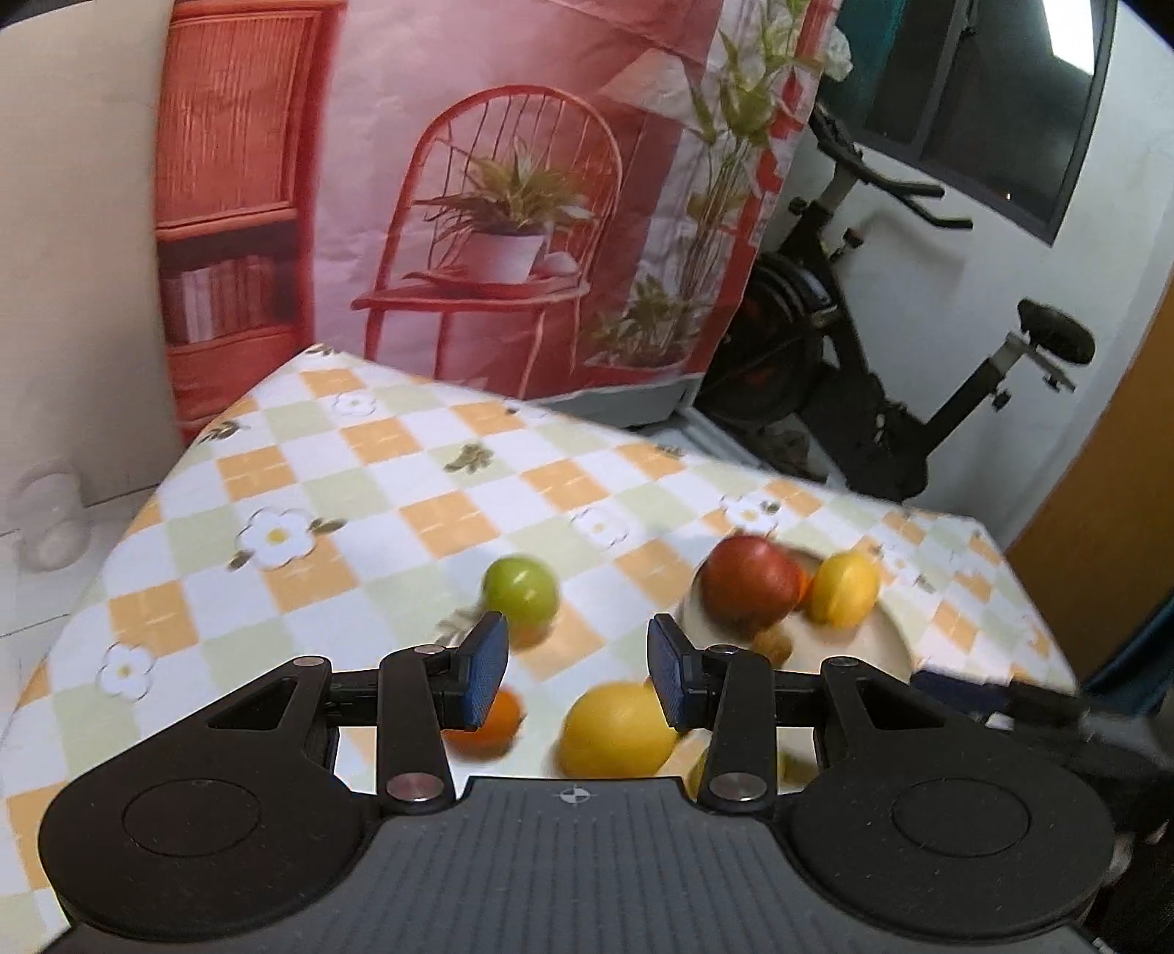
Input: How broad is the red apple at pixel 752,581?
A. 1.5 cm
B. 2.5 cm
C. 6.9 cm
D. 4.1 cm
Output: C.
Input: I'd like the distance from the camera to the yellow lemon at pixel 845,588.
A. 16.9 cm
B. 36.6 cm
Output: B.
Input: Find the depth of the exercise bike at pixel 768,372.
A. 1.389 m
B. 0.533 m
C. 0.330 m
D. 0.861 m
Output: A.
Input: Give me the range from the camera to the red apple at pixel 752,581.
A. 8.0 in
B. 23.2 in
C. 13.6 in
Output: C.
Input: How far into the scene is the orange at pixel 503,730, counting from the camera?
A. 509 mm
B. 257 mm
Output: B.
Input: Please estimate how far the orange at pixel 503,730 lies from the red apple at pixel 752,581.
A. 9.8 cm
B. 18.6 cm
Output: B.
